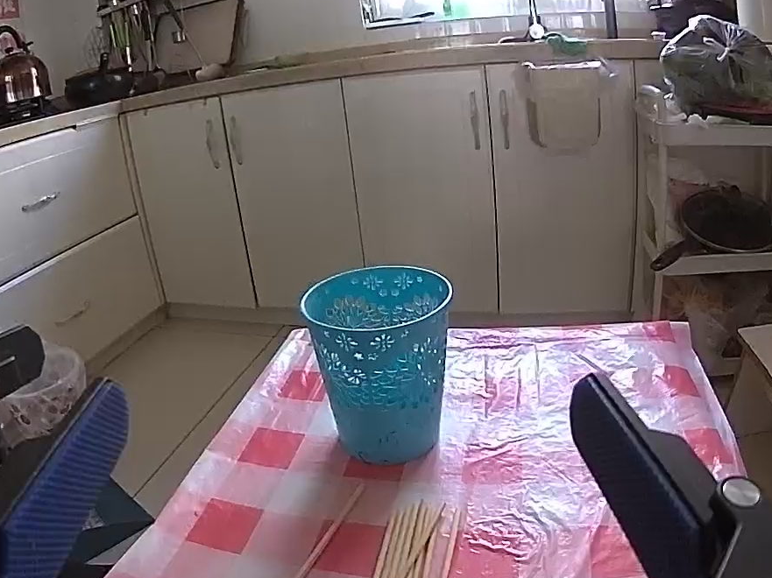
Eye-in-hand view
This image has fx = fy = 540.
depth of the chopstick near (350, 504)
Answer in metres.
0.431
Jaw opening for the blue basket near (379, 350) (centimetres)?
11.2
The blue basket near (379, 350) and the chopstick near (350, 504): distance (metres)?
0.146
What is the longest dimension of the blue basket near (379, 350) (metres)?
0.193
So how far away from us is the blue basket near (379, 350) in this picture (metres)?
0.428
